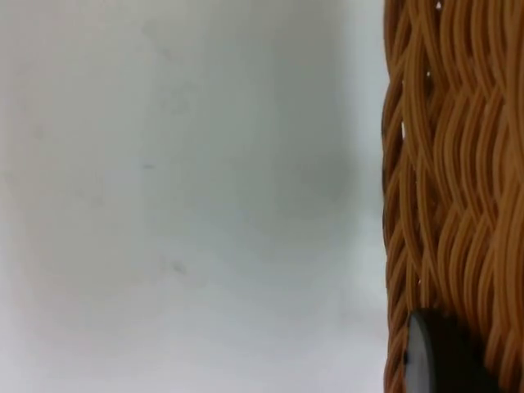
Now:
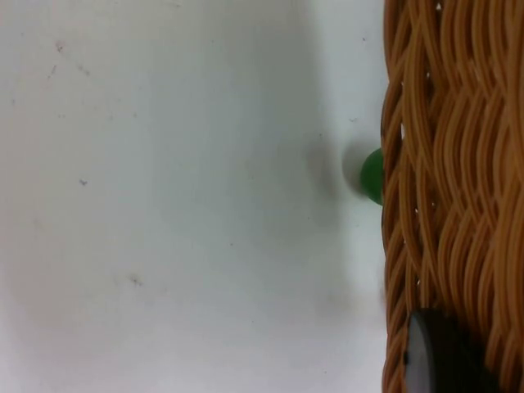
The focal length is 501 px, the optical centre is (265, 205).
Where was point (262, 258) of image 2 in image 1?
[300, 265]
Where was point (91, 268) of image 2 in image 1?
[143, 255]
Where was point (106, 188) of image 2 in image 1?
[167, 177]
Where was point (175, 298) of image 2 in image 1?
[216, 294]
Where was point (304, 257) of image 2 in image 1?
[339, 270]
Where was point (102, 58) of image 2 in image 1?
[181, 48]
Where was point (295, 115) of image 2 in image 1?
[349, 128]
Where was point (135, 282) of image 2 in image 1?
[181, 273]
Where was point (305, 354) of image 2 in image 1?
[327, 366]
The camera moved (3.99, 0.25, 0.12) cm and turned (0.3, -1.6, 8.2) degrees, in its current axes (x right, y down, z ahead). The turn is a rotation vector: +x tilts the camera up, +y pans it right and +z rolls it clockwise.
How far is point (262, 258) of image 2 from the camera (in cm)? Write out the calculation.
Match in image 1: (300, 265)
Lens distortion: small
Without the rotation = (300, 265) rotated by (-0.3, 1.6, -8.2) degrees = (322, 261)
Disparity in x = 322 - 262 = 60 px
Pixels from centre = 322 - 265 = 57 px
Depth = (focal length * move right - pixels from centre * move ahead) / disparity = (501 * 3.99 - 57 * 0.12) / 60 = (1998.99 - 6.84) / 60 = 1992.15 / 60 = 33.2 cm
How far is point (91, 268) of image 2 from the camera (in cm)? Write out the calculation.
Match in image 1: (143, 255)
Lens distortion: small
Without the rotation = (143, 255) rotated by (-0.3, 1.6, -8.2) degrees = (166, 273)
Disparity in x = 166 - 91 = 75 px
Pixels from centre = 166 - 265 = -99 px
Depth = (focal length * move right - pixels from centre * move ahead) / disparity = (501 * 3.99 - (-99) * 0.12) / 75 = (1998.99 - (-11.88)) / 75 = 2010.87 / 75 = 26.8 cm
